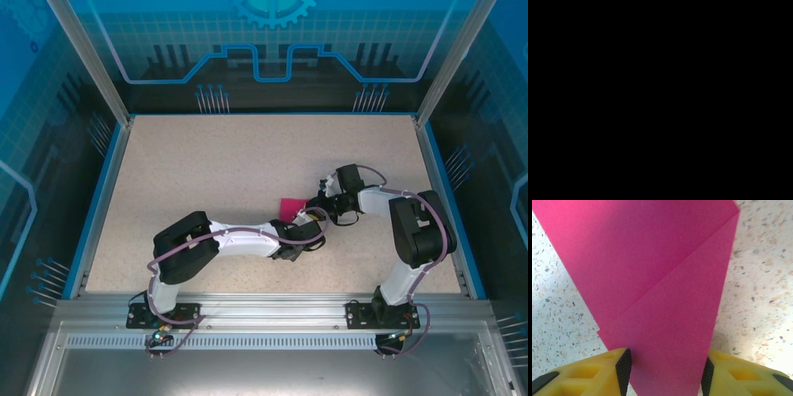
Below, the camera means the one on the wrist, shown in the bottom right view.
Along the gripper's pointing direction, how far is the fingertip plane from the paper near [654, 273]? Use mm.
15 millimetres
